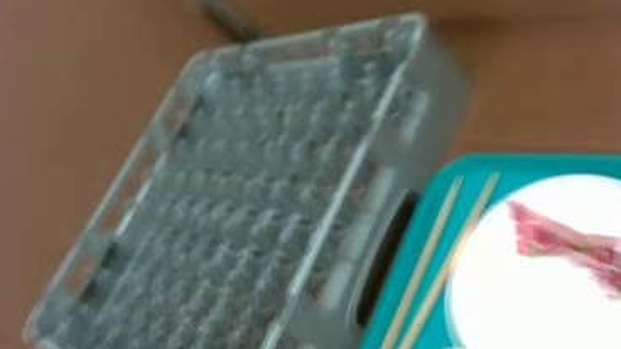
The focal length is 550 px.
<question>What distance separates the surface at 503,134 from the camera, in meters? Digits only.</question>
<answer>0.564</answer>
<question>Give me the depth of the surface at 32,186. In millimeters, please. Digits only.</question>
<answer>897</answer>
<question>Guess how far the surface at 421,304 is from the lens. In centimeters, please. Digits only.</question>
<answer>50.3</answer>
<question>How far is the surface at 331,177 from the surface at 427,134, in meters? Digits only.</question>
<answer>0.130</answer>
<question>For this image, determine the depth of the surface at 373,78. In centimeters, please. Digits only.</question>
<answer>68.6</answer>
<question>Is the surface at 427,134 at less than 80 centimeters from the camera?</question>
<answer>Yep</answer>
